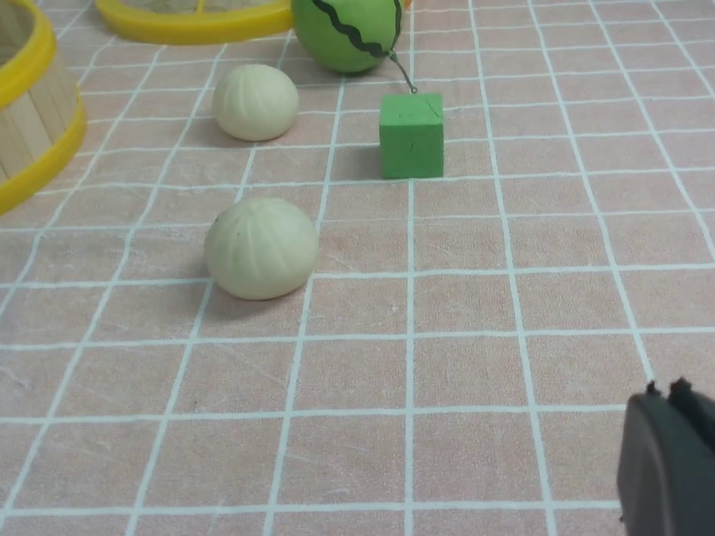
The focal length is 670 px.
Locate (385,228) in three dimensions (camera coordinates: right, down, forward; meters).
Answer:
(0.015, -0.021, 0.364)

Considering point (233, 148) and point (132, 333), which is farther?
point (233, 148)

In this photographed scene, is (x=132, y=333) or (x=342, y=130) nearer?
(x=132, y=333)

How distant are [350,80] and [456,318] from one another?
0.831 ft

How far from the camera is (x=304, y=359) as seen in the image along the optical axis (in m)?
0.301

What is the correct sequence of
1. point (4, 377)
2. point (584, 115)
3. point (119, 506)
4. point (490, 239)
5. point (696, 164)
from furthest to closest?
point (584, 115)
point (696, 164)
point (490, 239)
point (4, 377)
point (119, 506)

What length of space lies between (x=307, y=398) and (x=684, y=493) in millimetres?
214

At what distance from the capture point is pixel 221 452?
0.269 meters

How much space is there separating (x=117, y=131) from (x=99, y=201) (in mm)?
80

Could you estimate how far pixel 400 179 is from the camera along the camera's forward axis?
39.7 centimetres

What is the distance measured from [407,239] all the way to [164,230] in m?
0.136

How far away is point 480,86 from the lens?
1.551ft

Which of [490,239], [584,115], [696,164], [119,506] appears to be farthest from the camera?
[584,115]

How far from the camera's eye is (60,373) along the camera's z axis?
0.311 metres

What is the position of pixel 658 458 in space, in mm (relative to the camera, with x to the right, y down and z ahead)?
(40, 25, 88)

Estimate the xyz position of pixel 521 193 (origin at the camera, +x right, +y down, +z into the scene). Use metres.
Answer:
(0.093, -0.042, 0.377)

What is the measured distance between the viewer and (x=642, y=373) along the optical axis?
27.5 centimetres

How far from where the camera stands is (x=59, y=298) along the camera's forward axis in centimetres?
34.9

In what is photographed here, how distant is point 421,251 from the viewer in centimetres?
34.7

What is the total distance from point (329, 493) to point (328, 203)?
183 mm

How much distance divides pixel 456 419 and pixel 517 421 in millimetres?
24

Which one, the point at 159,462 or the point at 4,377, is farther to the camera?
the point at 4,377

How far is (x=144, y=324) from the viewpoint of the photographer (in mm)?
328
